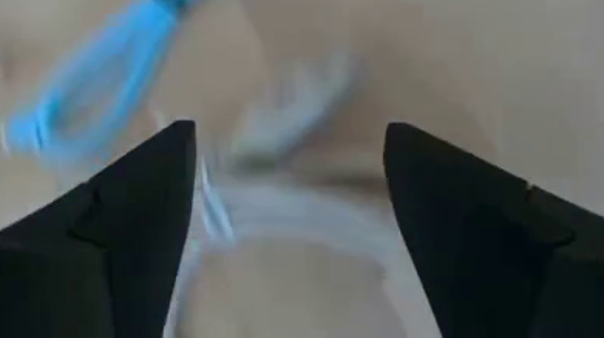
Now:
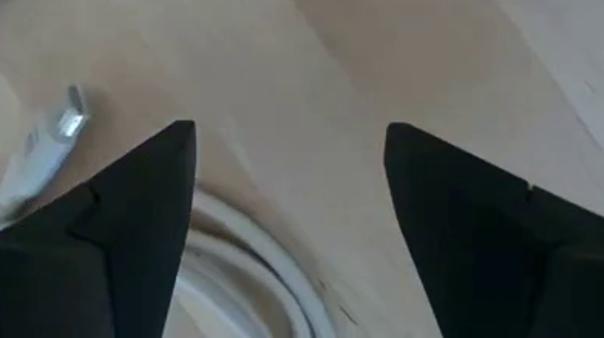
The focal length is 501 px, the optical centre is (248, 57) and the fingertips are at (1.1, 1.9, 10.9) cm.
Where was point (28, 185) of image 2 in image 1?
[272, 142]
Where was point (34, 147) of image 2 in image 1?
[290, 103]
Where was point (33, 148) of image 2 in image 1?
[287, 104]
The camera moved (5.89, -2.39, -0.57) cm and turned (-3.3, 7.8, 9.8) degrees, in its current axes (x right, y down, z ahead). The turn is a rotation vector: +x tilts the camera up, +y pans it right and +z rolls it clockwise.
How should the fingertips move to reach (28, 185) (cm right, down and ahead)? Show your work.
Same point in image 1: (272, 142)
Lens distortion: small
Without the rotation = (272, 142) rotated by (3.3, -7.8, -9.8) degrees = (216, 113)
Shift in x = 216 - 28 = 188 px
Pixels from centre = 216 - 248 = -32 px
Depth = (focal length * move right - pixels from centre * move ahead) / shift = (501 * 5.89 - (-32) * (-0.57)) / 188 = (2950.89 - 18.24) / 188 = 2932.65 / 188 = 15.6 cm
Right of the camera = (x - centre x) * depth / focal length = (28 - 248) * 15.6 / 501 = -6.9 cm
Down from the camera = (y - centre y) * depth / focal length = (185 - 57) * 15.6 / 501 = 4.0 cm
From the fingertips = (right, down, depth) - fingertips = (-6.9, 4.0, 15.6) - (1.1, 1.9, 10.9) = (-8.0, 2.1, 4.7) cm
Between the fingers? no
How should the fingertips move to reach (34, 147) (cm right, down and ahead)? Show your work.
Same point in image 1: (290, 103)
Lens distortion: small
Without the rotation = (290, 103) rotated by (3.3, -7.8, -9.8) degrees = (227, 72)
Shift in x = 227 - 34 = 193 px
Pixels from centre = 227 - 248 = -21 px
Depth = (focal length * move right - pixels from centre * move ahead) / shift = (501 * 5.89 - (-21) * (-0.57)) / 193 = (2950.89 - 11.97) / 193 = 2938.92 / 193 = 15.2 cm
Right of the camera = (x - centre x) * depth / focal length = (34 - 248) * 15.2 / 501 = -6.5 cm
Down from the camera = (y - centre y) * depth / focal length = (147 - 57) * 15.2 / 501 = 2.7 cm
From the fingertips = (right, down, depth) - fingertips = (-6.5, 2.7, 15.2) - (1.1, 1.9, 10.9) = (-7.6, 0.8, 4.3) cm
Between the fingers? no
